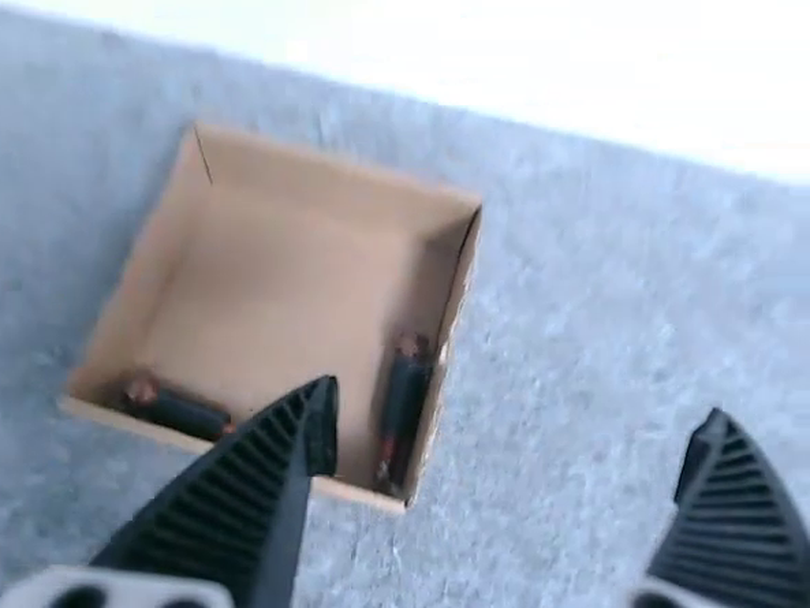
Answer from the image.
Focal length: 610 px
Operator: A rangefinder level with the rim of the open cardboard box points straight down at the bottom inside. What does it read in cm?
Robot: 5.1 centimeters
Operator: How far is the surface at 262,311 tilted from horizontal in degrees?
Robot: 1 deg
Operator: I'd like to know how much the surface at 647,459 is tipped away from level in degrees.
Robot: 0 deg
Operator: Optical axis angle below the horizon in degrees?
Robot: 69 deg
